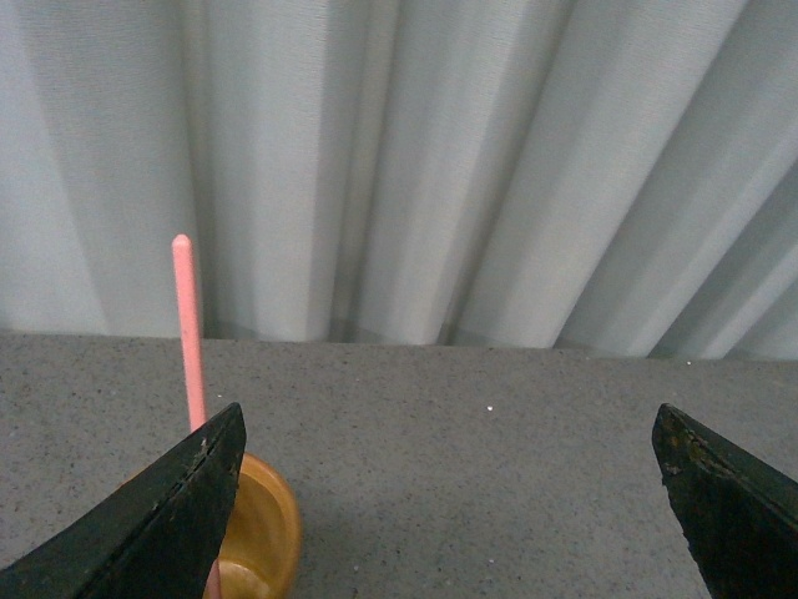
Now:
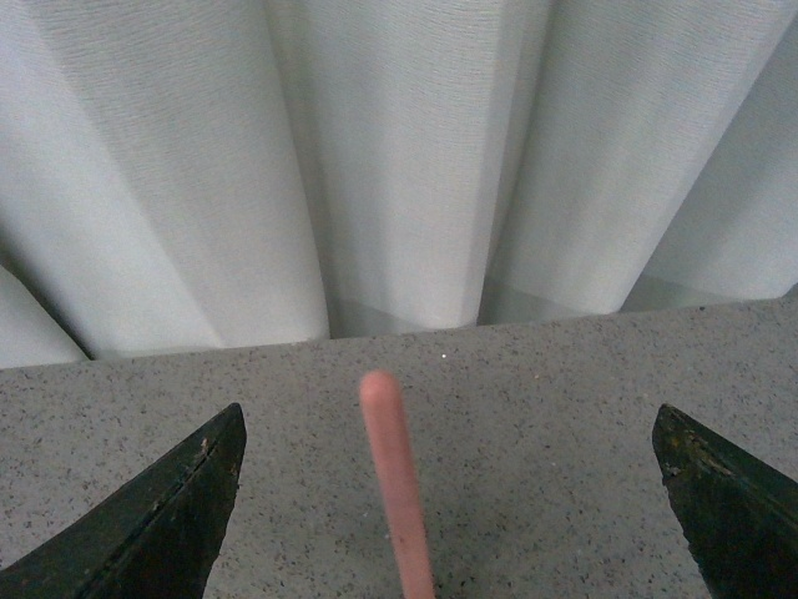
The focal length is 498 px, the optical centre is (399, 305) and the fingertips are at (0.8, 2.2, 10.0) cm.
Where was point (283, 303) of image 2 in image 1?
[166, 298]
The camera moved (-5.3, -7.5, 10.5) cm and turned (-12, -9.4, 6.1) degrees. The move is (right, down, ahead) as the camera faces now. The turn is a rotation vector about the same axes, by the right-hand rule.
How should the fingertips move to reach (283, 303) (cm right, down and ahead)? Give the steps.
In image 1: (166, 298)
Lens distortion: small
With the camera's turn undone = (166, 298) rotated by (12, 9.4, -6.1) degrees = (251, 215)
Parallax in y = 215 - 303 = -88 px
Pixels from centre = 215 - 305 = -90 px
Depth = (focal length * move down - pixels from centre * move ahead) / parallax = (498 * (-7.5) - (-90) * 10.5) / (-88) = (-3735 - (-945)) / (-88) = -2790 / (-88) = 31.7 cm
Right of the camera = (x - centre x) * depth / focal length = (283 - 399) * 31.7 / 498 = -7.4 cm
Down from the camera = (y - centre y) * depth / focal length = (303 - 305) * 31.7 / 498 = -0.1 cm
From the fingertips = (right, down, depth) - fingertips = (-7.4, -0.1, 31.7) - (0.8, 2.2, 10.0) = (-8.2, -2.3, 21.7) cm
Between the fingers? no
